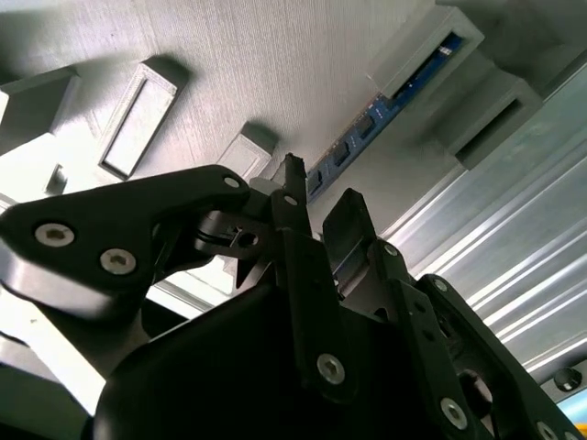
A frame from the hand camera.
Work out which of the point at column 387, row 251 and the point at column 131, row 273 is closer to the camera.
=> the point at column 131, row 273
When you look at this picture and think about how far things are from the camera, which would you say is nearer, the point at column 371, row 42 or the point at column 298, row 323?
=> the point at column 298, row 323
quick q: the point at column 25, row 324 under 10 cm from the cam? Reply YES or NO.
=> YES
Camera distance of the point at column 105, row 72 in centimetres?
=> 15.5 cm
How far does the camera sit from the point at column 552, row 168 in centimetres?
=> 17.8 cm
